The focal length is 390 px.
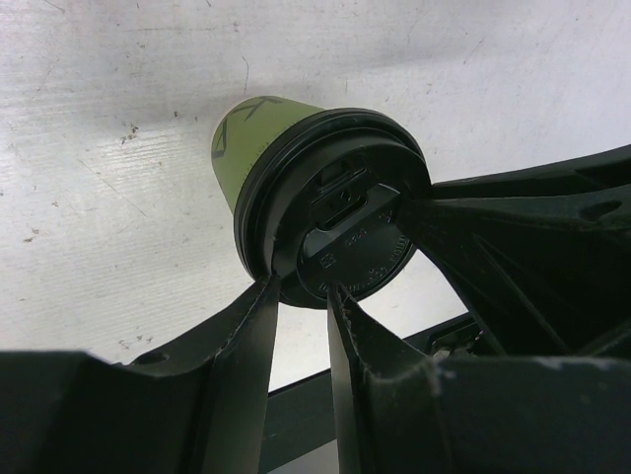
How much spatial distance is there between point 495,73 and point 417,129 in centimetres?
8.1

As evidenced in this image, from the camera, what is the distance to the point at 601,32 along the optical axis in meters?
0.337

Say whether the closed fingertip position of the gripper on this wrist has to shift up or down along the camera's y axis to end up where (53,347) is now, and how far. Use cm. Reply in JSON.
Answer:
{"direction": "down", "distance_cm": 5.2}

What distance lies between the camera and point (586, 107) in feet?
1.247

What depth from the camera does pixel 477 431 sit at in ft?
0.098

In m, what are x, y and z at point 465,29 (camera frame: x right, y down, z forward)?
(0.109, -0.151, 0.273)

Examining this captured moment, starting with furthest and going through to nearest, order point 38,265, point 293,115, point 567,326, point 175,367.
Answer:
point 38,265
point 293,115
point 567,326
point 175,367

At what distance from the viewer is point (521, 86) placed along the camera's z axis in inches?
12.82

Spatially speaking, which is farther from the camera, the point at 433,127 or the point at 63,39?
the point at 433,127

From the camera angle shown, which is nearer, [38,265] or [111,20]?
[111,20]

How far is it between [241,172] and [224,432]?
0.372 ft

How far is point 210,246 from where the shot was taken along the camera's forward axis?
0.880 ft

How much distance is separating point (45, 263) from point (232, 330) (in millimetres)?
191

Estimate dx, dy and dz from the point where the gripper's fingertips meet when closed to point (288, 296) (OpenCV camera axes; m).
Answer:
(-0.005, 0.005, 0.008)

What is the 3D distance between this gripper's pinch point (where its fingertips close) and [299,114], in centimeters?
7.1

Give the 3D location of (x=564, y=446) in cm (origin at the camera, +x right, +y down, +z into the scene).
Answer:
(1.9, 1.6, 2.9)

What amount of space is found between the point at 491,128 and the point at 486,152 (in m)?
0.022

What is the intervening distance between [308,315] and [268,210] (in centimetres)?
22.5

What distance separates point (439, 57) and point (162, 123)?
196mm

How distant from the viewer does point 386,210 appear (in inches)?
6.29

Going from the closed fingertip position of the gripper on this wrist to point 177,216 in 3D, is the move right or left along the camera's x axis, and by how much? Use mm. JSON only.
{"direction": "left", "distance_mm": 81}

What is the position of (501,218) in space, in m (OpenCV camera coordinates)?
(0.058, -0.007, 0.119)

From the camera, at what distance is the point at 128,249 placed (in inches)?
9.54

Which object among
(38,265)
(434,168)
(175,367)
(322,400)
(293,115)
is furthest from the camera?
(322,400)

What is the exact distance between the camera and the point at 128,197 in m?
0.226

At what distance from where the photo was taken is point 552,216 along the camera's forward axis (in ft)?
0.341

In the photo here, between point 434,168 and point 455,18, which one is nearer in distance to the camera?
point 455,18
